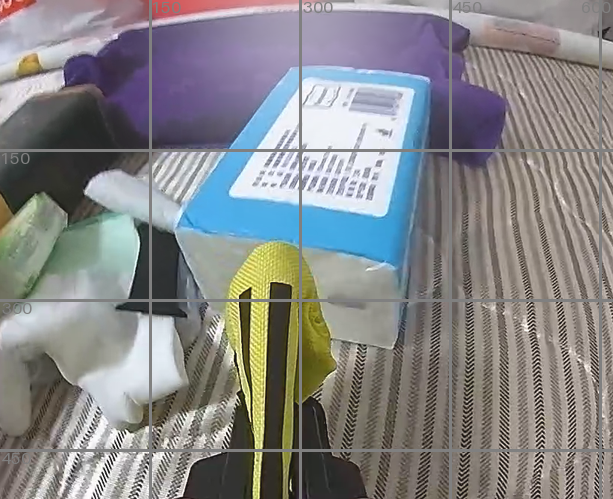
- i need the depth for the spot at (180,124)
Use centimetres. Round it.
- 31 centimeters
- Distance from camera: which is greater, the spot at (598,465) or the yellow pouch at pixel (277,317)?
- The spot at (598,465)
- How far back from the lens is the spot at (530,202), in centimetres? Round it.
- 26 centimeters
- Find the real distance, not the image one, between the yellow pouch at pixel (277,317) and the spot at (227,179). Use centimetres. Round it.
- 10 centimeters
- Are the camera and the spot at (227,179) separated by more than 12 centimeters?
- Yep
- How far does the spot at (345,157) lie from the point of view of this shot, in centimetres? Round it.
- 20 centimeters
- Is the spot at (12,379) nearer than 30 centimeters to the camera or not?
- Yep
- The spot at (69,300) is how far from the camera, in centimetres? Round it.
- 18 centimeters
